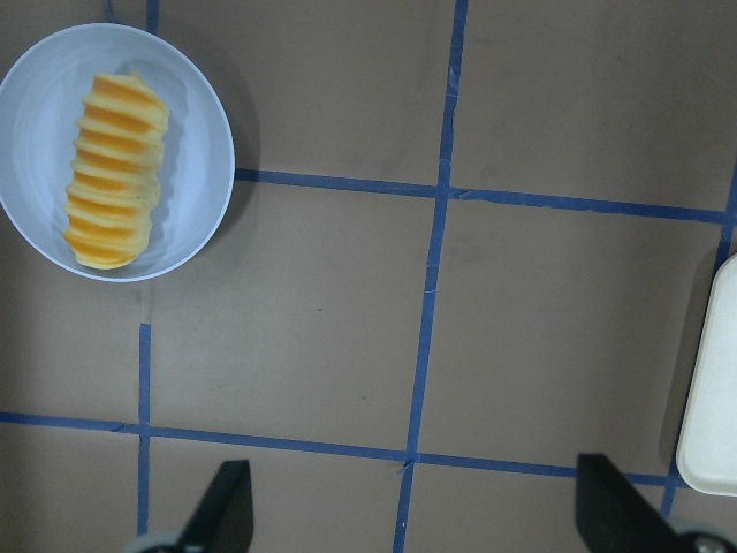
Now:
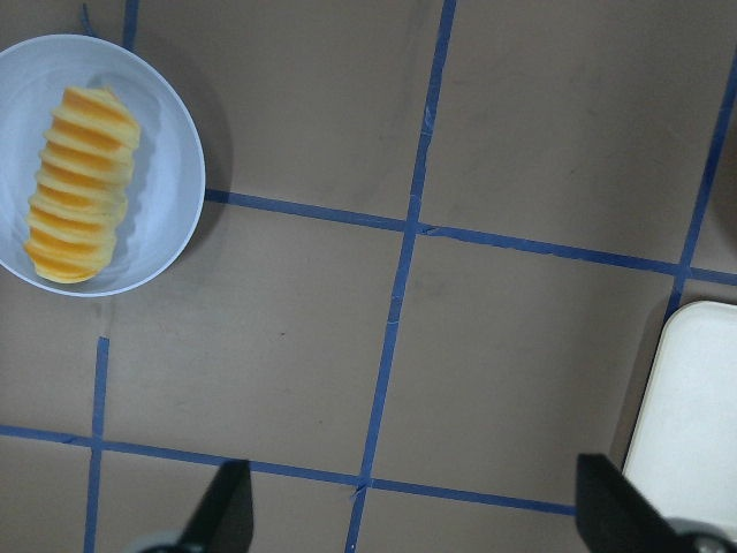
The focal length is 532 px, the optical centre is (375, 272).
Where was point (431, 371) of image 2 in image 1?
[472, 339]
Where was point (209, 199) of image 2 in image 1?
[239, 179]
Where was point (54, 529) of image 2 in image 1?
[108, 518]
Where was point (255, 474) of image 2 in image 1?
[301, 455]
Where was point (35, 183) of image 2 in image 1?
[71, 172]
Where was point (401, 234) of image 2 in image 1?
[433, 200]
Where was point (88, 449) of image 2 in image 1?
[136, 437]
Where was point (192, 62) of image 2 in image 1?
[215, 43]
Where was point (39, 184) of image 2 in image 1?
[75, 172]
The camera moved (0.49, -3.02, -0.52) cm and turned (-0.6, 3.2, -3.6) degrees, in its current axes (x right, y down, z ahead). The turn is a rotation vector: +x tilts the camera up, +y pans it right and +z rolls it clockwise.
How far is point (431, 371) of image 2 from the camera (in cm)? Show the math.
In image 1: (472, 339)
Lens distortion: small
Without the rotation = (472, 339) rotated by (0.6, -3.2, 3.6) degrees = (437, 338)
Shift in y = 338 - 371 = -33 px
Pixels from centre = 338 - 272 = 66 px
Depth = (focal length * move down - pixels from centre * move ahead) / shift = (532 * (-3.02) - 66 * (-0.52)) / (-33) = (-1606.64 - (-34.32)) / (-33) = -1572.32 / (-33) = 47.6 cm
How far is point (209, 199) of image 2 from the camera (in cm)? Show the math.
In image 1: (239, 179)
Lens distortion: small
Without the rotation = (239, 179) rotated by (0.6, -3.2, 3.6) degrees = (213, 162)
Shift in y = 162 - 199 = -37 px
Pixels from centre = 162 - 272 = -110 px
Depth = (focal length * move down - pixels from centre * move ahead) / shift = (532 * (-3.02) - (-110) * (-0.52)) / (-37) = (-1606.64 - 57.2) / (-37) = -1663.84 / (-37) = 45.0 cm
